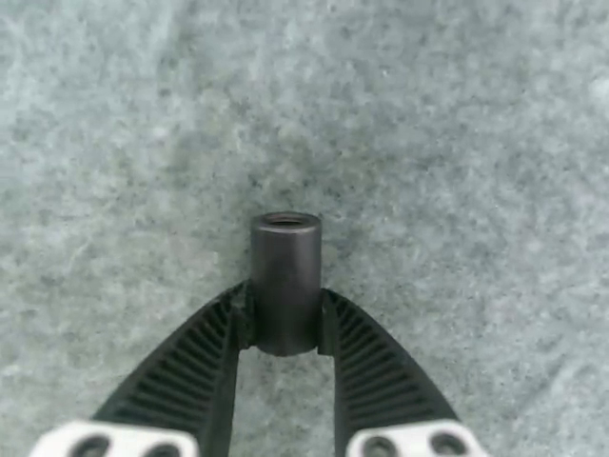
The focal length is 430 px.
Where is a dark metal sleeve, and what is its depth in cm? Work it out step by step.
Pixel: (286, 238)
Edges: (286, 212), (286, 355)
Size in the image = 355 − 212 = 143 px
Real size ≈ 3.8 cm
Depth = focal length × real size / size in the image = 430 × 3.8 / 143 = 11.4 cm
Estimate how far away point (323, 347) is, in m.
0.113
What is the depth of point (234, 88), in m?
0.119
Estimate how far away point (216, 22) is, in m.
0.116
